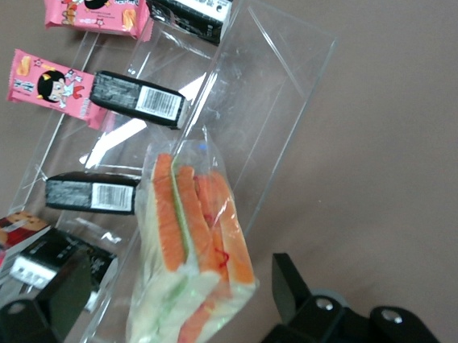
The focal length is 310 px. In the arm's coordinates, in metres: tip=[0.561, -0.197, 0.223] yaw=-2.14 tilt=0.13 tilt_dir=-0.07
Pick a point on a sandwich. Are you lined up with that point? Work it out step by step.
Sandwich: pixel (193, 238)
Going straight down, the gripper lands at: (184, 256)
Offset right in the picture ≈ 0.007 m
Offset up in the picture ≈ 0.012 m
Picture right, in the arm's axes = (cos(yaw), sin(yaw)) = (cos(-2.14), sin(-2.14)) = (-0.539, -0.842)
Picture up, in the arm's axes = (-sin(yaw), cos(yaw)) = (0.842, -0.539)
Move = offset right × picture right + offset up × picture up = 0.007 × (-0.539, -0.842) + 0.012 × (0.842, -0.539) = (0.006, -0.012) m
Goal = tip + move = (0.561, -0.197) + (0.006, -0.012) = (0.567, -0.209) m
Length of the move = √(0.006² + (-0.012)²) = 0.013 m
Lined up (within 0.02 m)? 0.013 < 0.02, so yes
